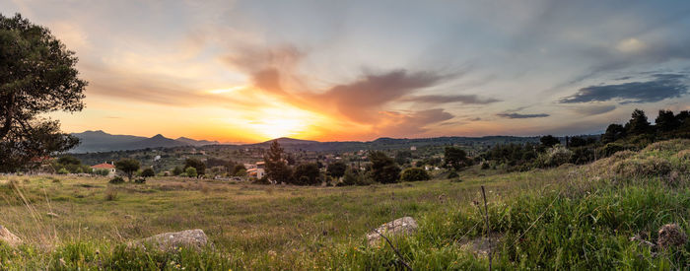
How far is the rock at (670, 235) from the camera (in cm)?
259.2
